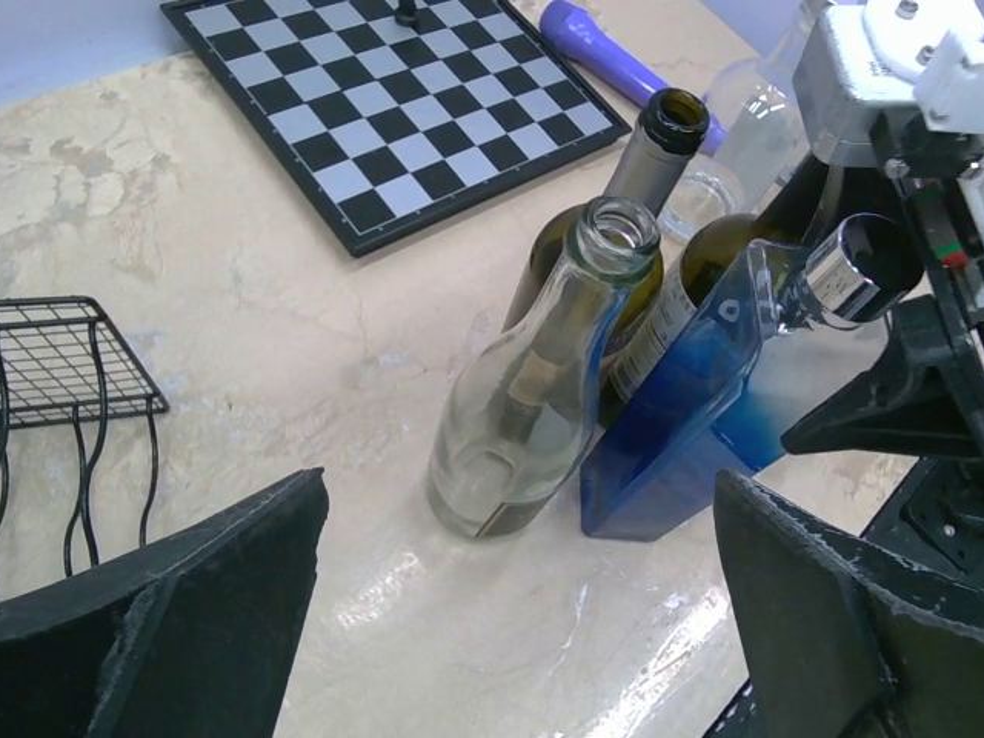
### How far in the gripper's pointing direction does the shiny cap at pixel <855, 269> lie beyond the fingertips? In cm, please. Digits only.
10.0

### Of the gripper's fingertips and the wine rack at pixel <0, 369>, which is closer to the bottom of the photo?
The gripper's fingertips

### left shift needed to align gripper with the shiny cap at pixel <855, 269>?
No

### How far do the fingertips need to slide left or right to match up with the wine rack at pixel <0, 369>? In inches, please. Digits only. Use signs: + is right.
-11.4

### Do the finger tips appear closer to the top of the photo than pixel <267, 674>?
Yes

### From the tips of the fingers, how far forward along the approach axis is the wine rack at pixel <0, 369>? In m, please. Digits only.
0.156

